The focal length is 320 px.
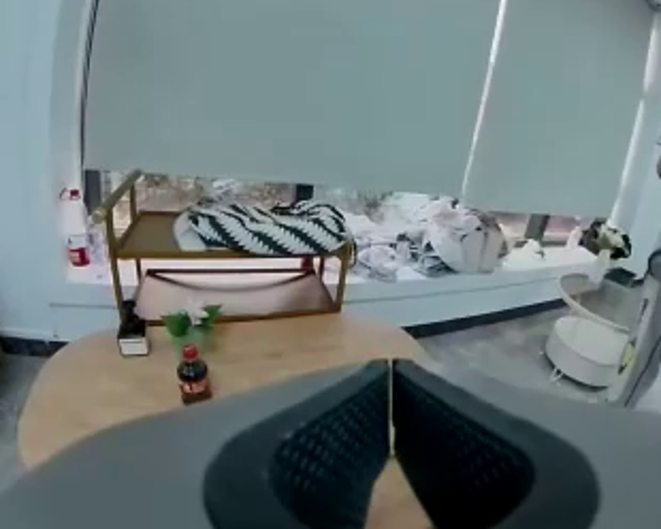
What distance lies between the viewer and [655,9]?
1.257 m

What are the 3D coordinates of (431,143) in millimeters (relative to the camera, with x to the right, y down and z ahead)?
(471, -568, 1401)

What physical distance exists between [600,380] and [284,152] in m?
1.865

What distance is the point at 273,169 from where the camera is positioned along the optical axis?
128.9 centimetres

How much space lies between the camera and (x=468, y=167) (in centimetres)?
151.4

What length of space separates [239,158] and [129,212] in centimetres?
45.2

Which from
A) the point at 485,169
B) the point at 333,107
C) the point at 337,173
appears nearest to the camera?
the point at 333,107

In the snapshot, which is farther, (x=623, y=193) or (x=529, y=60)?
(x=623, y=193)

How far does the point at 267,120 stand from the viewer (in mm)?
1189

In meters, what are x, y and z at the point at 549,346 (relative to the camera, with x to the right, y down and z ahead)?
(1.188, 0.506, 1.555)

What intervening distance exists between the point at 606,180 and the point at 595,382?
64.21 inches

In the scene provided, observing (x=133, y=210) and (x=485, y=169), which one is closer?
(x=133, y=210)

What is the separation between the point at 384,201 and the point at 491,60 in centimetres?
98.2

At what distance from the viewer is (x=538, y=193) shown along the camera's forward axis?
5.694ft

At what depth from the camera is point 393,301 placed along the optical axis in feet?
5.030

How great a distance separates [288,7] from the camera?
99.5 cm

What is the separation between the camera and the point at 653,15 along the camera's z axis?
128.7cm

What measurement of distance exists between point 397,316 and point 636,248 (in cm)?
230.1

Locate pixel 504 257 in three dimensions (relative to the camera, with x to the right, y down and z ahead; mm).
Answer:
(934, -18, 1595)

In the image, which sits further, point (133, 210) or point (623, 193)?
point (623, 193)

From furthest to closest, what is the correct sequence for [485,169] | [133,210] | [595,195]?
[595,195] > [485,169] > [133,210]

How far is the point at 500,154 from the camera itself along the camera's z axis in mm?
1524

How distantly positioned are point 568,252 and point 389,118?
182.6 cm
